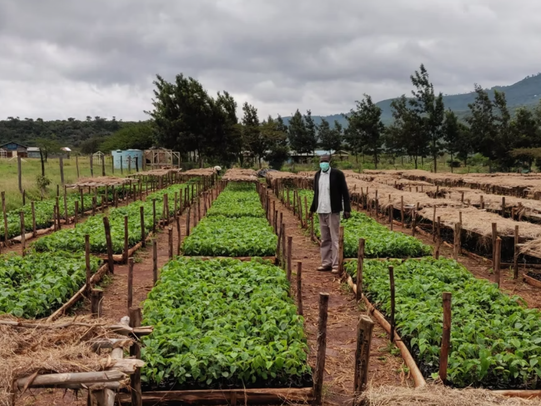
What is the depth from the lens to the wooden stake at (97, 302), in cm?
477.3
